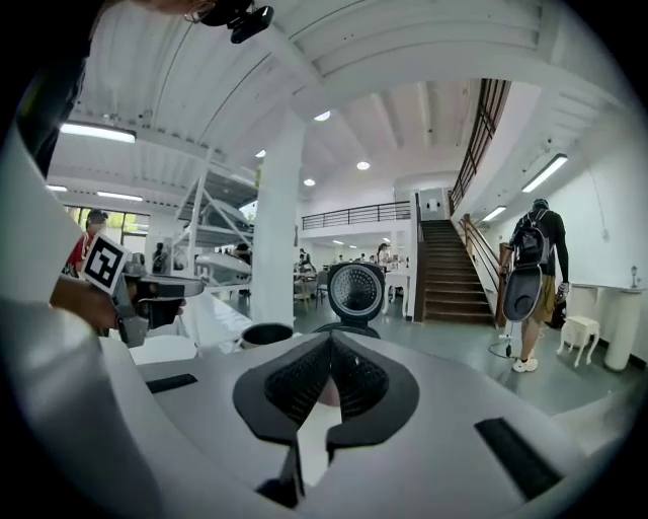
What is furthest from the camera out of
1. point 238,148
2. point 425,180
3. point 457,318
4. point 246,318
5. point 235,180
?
point 425,180

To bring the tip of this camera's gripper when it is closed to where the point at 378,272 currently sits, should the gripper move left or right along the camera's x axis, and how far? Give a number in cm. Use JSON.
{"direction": "right", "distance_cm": 19.9}

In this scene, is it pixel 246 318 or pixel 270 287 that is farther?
pixel 246 318

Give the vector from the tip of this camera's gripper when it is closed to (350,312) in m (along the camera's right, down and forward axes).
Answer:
(0.096, 0.198, 0.565)

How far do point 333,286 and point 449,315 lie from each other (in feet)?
8.16

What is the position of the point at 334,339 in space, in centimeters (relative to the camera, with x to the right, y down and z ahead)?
(0.2, 5.6, 9.7)

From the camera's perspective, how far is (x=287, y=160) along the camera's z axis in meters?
1.11

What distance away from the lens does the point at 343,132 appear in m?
4.42

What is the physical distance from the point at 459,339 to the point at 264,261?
242.3 centimetres

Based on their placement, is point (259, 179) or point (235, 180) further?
point (259, 179)

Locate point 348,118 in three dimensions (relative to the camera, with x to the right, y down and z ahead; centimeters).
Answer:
(55.0, -443.7, 381.7)

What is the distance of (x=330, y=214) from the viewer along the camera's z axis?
23.447 ft

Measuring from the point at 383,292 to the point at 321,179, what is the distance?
7592mm

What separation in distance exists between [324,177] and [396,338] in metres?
7.22

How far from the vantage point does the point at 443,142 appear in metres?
3.95

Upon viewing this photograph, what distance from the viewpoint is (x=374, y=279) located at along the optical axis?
24.56 inches

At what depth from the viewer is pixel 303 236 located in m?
7.82

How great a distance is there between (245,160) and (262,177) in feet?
3.75

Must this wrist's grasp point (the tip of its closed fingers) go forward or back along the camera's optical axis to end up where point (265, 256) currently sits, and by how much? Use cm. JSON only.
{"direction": "forward", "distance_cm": 92.4}

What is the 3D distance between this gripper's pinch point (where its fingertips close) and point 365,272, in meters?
0.55

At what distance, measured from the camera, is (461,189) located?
137.40 inches

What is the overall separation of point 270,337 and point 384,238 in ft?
19.00

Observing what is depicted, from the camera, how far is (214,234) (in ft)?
3.29

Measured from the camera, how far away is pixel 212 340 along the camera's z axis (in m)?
0.96

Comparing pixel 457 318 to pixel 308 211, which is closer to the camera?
pixel 457 318

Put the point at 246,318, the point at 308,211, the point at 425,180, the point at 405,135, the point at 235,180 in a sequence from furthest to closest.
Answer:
the point at 308,211 > the point at 425,180 > the point at 405,135 > the point at 246,318 > the point at 235,180

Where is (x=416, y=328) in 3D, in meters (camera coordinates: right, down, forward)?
(1.274, 1.063, 1.989)
